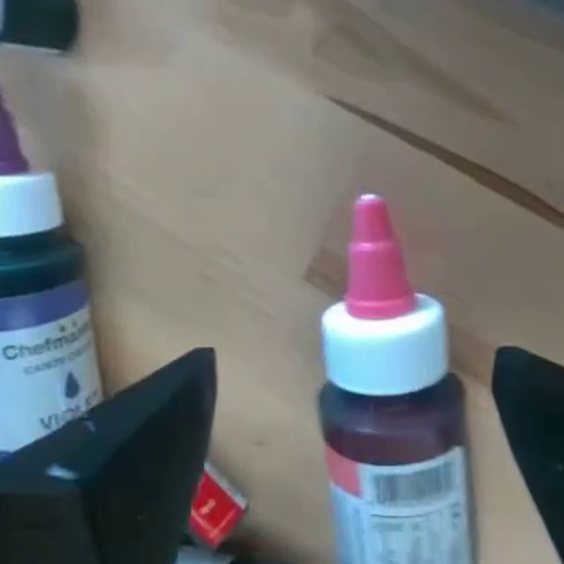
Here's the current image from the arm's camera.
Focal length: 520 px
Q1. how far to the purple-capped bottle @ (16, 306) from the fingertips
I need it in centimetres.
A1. approx 9.3 centimetres

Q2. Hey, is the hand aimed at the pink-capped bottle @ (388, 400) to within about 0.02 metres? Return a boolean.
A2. true

